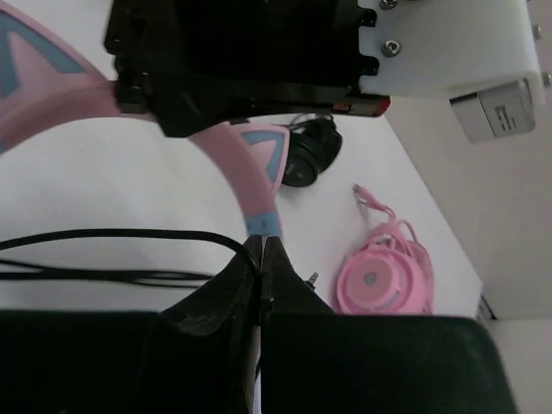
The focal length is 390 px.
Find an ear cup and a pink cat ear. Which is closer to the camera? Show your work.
Ear cup: pixel (304, 162), depth ≈ 44.2 cm
Pink cat ear: pixel (27, 63), depth ≈ 16.7 cm
Comparison: 16.7 < 44.2
Closer: pink cat ear
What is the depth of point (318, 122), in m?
0.487
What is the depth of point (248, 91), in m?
0.129
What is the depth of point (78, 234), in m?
0.319
